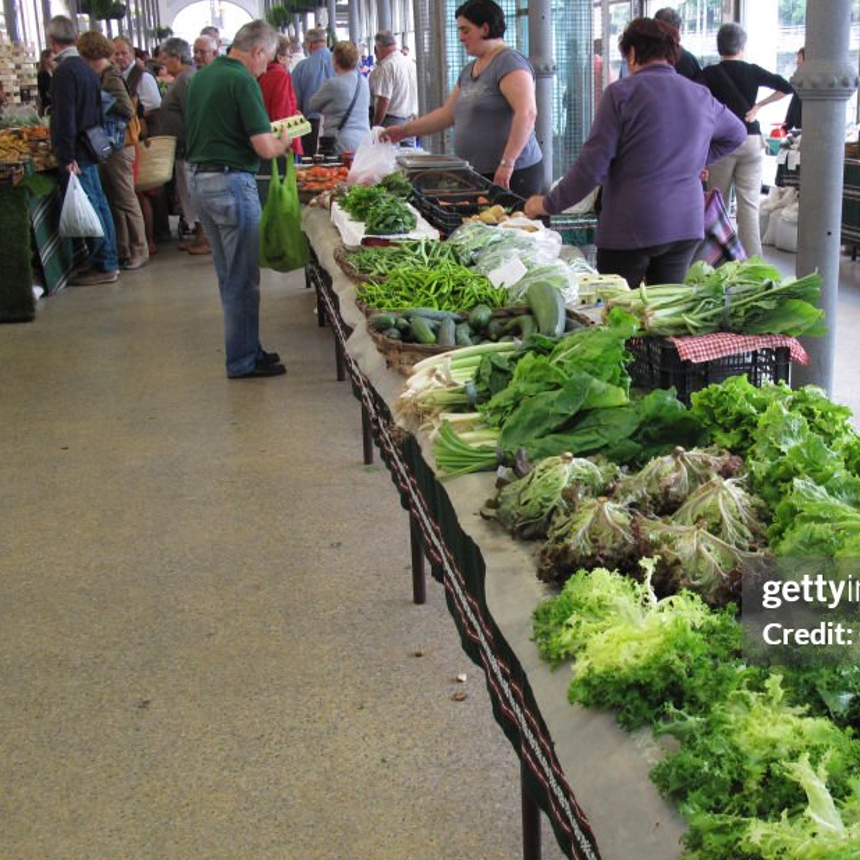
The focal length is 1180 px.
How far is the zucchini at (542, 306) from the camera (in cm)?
366.0
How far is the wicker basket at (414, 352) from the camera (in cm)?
376.2
